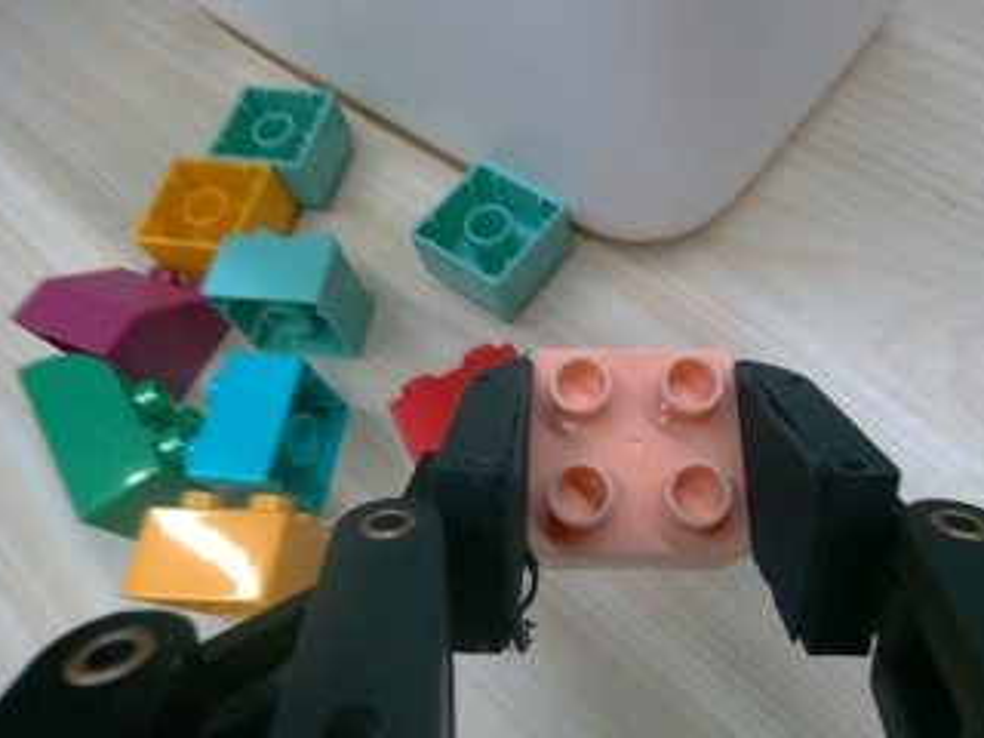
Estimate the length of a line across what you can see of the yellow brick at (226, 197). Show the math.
Actual size: about 4.2 cm
Opposite edges: (140, 245), (275, 171)
Size in pixels = sqrt((275 - 140)^2 + (245 - 171)^2) = 154 px
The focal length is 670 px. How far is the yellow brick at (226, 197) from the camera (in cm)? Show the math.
Distance = focal length * actual size / size in pixels = 670 * 4.2 / 154 = 18.3 cm
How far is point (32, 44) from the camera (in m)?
0.268
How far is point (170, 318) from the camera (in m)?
0.177
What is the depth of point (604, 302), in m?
0.195
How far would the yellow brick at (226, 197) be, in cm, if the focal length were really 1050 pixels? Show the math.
Distance = focal length * actual size / size in pixels = 1050 * 4.2 / 154 = 28.6 cm
